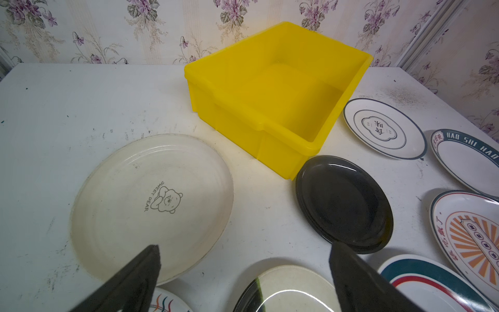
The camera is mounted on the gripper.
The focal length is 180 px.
With x increasing rightward, is the step dx from the image centre to the cream bear plate at (156, 195) positive?

no

Say someone nudges the cream bear plate at (156, 195) straight away from the middle of the picture. Would it slide right or left?

left

